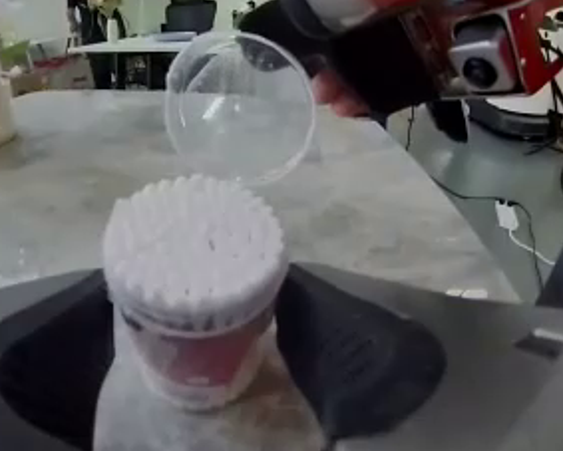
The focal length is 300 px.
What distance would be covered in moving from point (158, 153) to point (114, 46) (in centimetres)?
111.0

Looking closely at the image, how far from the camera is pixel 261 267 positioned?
0.077 m

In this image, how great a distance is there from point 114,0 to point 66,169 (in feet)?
4.084

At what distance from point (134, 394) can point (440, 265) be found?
0.171 meters

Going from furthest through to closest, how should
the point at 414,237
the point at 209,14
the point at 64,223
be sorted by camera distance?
1. the point at 209,14
2. the point at 414,237
3. the point at 64,223

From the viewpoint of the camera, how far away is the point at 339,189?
24.3cm

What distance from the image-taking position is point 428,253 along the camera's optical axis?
0.640ft

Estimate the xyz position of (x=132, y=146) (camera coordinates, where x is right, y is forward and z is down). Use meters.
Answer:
(-0.147, 0.268, -0.075)

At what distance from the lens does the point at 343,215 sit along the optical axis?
21.8 centimetres

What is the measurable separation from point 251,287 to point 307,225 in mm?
135

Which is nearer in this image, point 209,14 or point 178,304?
point 178,304

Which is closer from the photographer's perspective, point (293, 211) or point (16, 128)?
point (293, 211)

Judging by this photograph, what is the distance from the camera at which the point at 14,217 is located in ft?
0.523

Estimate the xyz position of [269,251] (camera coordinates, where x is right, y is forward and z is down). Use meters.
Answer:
(-0.003, 0.079, 0.006)

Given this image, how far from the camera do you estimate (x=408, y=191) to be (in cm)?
25.1

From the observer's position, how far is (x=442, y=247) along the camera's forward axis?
0.200 m

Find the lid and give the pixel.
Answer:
(239,110)

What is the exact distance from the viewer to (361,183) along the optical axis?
0.837ft
